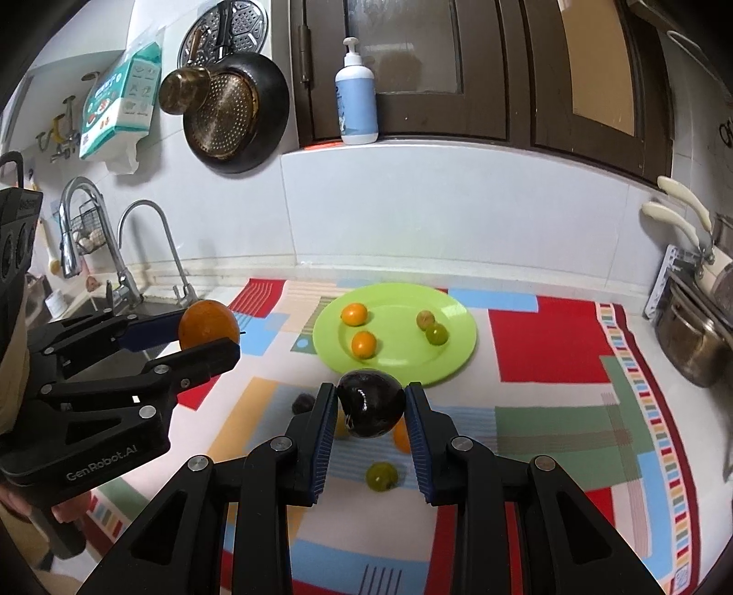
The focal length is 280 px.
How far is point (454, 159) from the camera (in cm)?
35.0
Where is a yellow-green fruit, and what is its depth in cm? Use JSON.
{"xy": [381, 476], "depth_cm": 20.7}
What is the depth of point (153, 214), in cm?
50.3
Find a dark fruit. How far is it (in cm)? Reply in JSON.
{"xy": [303, 403], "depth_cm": 27.7}
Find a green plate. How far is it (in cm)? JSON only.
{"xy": [458, 330], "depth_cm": 36.8}
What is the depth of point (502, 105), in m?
0.326
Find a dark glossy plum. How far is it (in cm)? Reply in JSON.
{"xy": [371, 408], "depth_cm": 10.8}
